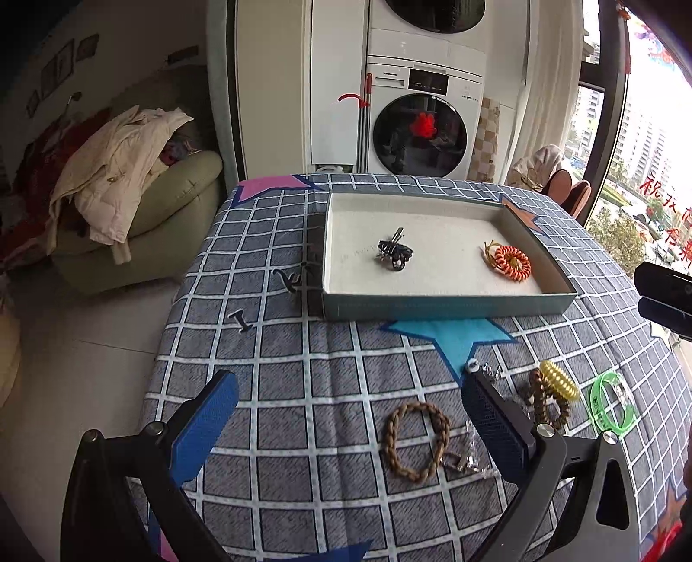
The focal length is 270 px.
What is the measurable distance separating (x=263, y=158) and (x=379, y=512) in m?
1.159

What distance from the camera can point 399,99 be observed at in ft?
3.303

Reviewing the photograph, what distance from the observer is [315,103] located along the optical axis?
1.051m

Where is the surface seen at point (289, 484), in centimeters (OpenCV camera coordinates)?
(-4.0, 12.7, 14.4)

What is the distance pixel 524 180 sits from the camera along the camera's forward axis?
0.918 meters

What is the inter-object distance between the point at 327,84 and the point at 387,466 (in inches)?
55.13

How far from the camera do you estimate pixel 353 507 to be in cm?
13.2

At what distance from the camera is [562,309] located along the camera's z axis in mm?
246

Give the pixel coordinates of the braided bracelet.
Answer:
[415,441]

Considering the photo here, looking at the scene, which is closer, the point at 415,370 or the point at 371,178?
the point at 415,370

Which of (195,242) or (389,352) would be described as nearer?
(389,352)

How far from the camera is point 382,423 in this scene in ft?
0.581

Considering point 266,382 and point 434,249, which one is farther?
point 434,249

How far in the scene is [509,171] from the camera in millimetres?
973

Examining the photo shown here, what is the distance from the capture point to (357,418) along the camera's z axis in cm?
17.8

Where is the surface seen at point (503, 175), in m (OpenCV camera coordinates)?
(0.956, -0.743, 1.328)

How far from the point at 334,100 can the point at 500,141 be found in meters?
0.988

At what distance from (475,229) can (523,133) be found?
1185 millimetres
